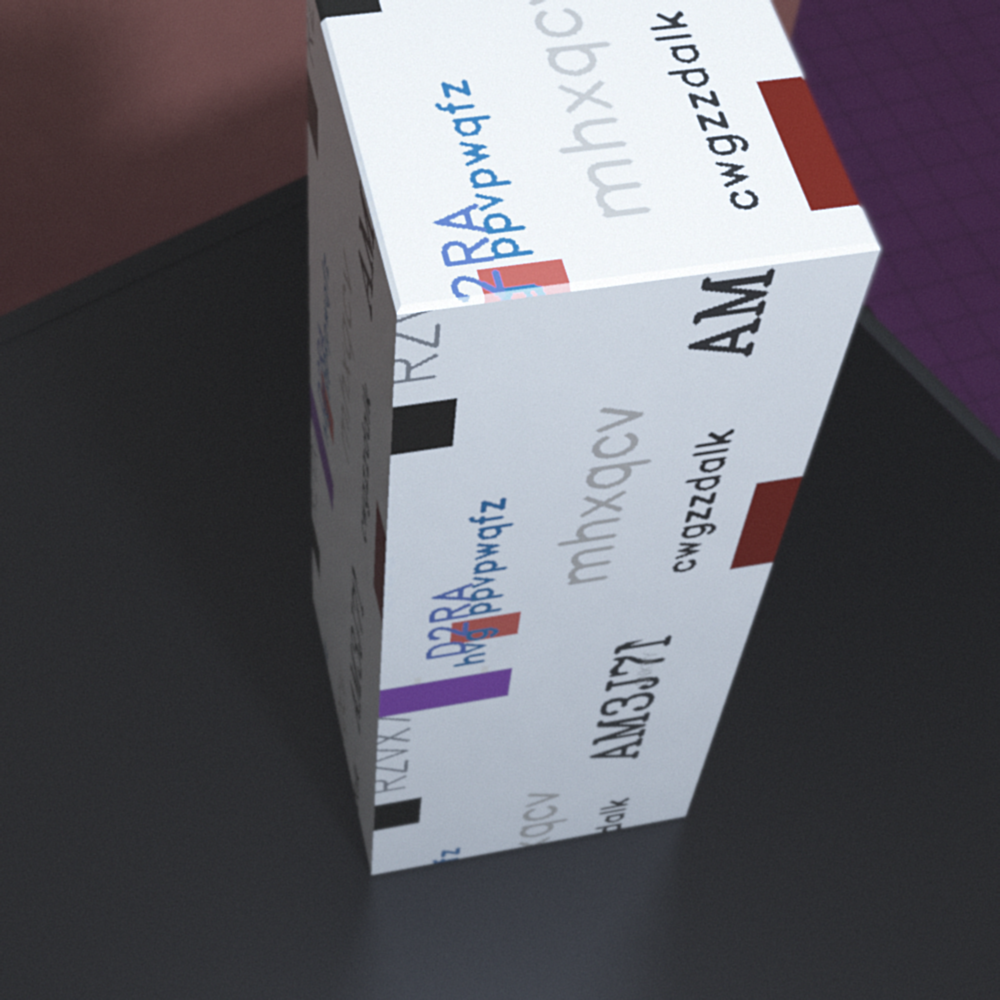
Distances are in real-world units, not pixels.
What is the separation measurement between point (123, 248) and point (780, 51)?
2.140 feet

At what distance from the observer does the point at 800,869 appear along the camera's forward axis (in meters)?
0.438

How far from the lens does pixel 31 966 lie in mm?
413

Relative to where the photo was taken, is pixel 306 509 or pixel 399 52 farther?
pixel 306 509

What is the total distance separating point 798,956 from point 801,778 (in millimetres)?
43

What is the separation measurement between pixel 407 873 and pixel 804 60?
6.446 ft

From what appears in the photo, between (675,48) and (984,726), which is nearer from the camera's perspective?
(675,48)

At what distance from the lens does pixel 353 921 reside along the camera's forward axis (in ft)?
1.389

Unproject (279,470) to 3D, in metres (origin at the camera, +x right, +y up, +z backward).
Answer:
(-0.054, 0.007, -0.488)

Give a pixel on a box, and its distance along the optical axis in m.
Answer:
(556, 394), 0.297 m

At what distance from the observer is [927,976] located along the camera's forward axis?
0.426m

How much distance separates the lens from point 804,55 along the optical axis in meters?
2.275

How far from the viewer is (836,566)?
0.484m

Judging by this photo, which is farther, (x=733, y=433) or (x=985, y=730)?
(x=985, y=730)

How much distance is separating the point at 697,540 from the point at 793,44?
80.12 inches

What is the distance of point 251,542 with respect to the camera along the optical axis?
0.475 m

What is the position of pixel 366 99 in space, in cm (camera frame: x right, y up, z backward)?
(-2.0, 6.0, -29.5)

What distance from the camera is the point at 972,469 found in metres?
0.503
